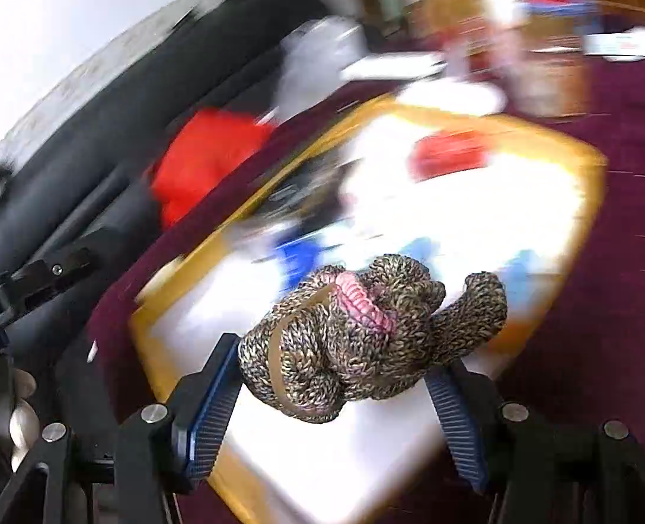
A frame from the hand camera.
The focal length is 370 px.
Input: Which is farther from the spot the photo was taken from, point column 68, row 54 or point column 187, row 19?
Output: point column 187, row 19
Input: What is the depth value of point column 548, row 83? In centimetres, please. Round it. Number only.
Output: 26
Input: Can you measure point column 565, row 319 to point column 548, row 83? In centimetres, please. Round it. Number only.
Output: 22
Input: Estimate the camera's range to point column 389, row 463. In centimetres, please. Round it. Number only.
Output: 17
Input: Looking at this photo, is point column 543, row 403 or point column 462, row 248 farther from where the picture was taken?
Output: point column 462, row 248
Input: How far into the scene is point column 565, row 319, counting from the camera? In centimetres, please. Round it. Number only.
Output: 19
